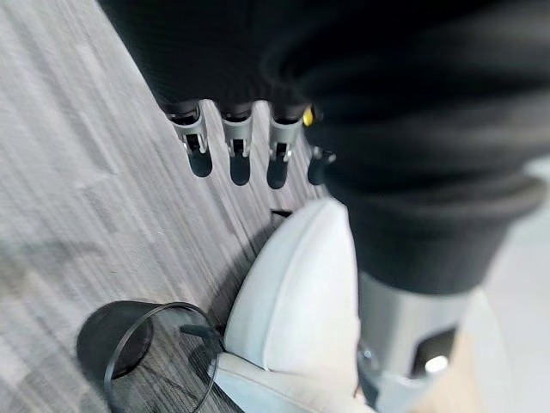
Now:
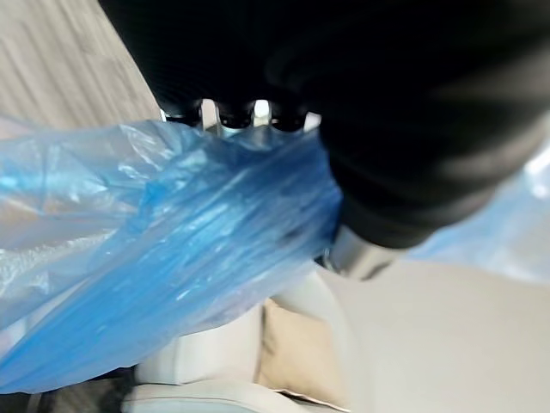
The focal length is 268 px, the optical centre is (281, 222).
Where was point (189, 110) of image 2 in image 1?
on the gripper
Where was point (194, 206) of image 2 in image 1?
out of view
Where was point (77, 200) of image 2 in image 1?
out of view
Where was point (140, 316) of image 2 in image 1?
out of view
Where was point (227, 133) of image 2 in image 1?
moved
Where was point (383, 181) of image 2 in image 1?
on the gripper
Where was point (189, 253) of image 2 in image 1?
out of view
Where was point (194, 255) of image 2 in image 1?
out of view
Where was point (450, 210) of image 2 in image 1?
on the gripper
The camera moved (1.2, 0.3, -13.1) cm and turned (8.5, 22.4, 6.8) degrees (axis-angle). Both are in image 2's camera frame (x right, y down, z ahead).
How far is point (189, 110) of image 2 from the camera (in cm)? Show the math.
Match in image 1: it moves with the camera, so can't triangulate
Estimated depth ≈ 11.3 cm
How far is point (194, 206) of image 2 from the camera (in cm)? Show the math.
Match in image 1: out of view, so can't triangulate
Estimated depth ≈ 11.0 cm
